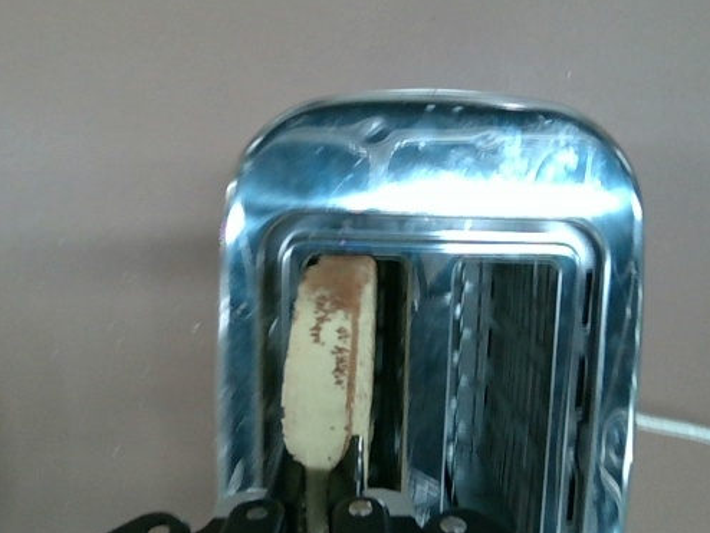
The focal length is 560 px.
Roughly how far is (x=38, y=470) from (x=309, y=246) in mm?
337

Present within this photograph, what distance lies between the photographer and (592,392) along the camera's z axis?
198mm

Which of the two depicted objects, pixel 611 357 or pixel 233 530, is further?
pixel 611 357

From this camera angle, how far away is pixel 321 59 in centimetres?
35.7

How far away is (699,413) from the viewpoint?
1.233 ft

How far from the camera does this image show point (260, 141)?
0.192 m

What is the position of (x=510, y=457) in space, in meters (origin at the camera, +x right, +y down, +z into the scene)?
(0.071, 0.087, 0.253)

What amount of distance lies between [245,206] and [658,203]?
290mm

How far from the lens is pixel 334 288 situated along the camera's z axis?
0.466ft

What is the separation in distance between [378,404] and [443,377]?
28 mm

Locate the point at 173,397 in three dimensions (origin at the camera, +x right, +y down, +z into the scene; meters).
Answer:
(-0.128, 0.092, 0.390)

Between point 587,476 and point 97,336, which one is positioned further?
point 97,336

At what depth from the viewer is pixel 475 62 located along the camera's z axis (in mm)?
353

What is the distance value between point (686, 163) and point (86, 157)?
1.292ft

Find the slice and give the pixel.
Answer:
(331, 354)

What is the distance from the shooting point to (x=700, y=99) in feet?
1.148

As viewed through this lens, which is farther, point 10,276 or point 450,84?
point 10,276

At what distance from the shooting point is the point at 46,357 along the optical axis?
390mm
